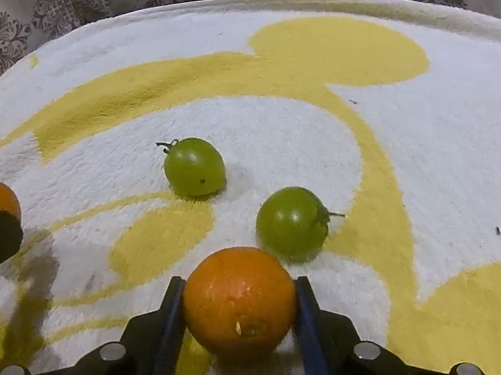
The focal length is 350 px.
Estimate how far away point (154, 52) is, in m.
0.282
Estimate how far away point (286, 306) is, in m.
0.106
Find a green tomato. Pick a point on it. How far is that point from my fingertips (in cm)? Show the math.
Where the fingertips would meet: at (240, 296), depth ≈ 12.9 cm
Green tomato: at (195, 166), depth ≈ 16.2 cm
Ahead = object depth - fingertip depth = 16.2 - 12.9 = 3.3 cm
Right of the fingertips ≈ -2.1 cm
Down from the fingertips ≈ -5.3 cm
Straight-line distance = sqrt(ahead^2 + right^2 + down^2) = sqrt(3.3^2 + (-2.1)^2 + (-5.3)^2) = 6.6 cm
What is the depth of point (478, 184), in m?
0.147
